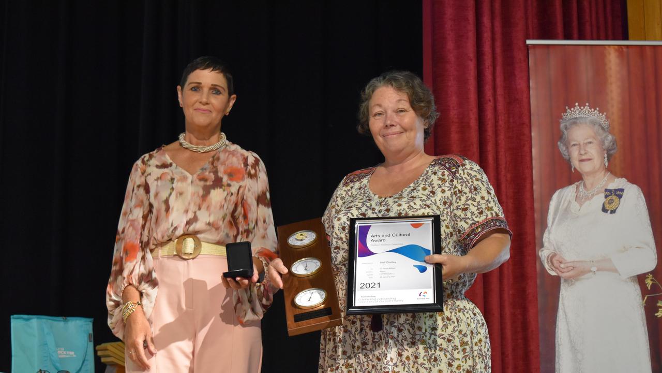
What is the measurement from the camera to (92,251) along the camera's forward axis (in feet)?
11.8

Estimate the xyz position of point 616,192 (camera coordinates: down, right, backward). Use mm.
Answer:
(29, 1284, -2953)

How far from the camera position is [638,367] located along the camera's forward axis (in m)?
2.79

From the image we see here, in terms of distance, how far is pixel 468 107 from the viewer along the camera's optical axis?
324 centimetres

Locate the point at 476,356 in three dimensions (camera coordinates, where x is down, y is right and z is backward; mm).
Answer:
(514, 441, -1993)

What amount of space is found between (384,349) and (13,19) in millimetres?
2932

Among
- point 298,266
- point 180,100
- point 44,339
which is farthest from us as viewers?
point 44,339

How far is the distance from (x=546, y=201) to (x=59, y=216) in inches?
99.1

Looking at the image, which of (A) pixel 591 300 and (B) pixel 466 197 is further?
(A) pixel 591 300

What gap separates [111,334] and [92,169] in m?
0.91

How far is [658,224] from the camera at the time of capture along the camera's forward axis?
2941 millimetres

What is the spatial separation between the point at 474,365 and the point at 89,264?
239 centimetres

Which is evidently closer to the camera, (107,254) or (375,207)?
(375,207)

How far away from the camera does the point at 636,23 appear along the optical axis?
359 cm

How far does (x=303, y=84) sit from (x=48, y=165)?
1.49 metres

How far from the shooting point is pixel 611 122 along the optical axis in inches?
120

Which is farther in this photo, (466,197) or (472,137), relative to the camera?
(472,137)

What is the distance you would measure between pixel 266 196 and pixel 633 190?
1687 mm

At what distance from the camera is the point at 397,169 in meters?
2.31

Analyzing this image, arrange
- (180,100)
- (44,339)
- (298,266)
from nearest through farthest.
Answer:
(298,266), (180,100), (44,339)

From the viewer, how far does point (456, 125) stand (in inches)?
127

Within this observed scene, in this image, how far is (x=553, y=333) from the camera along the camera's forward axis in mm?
2961

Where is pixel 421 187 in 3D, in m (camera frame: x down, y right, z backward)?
(0.00, 0.30, -2.15)
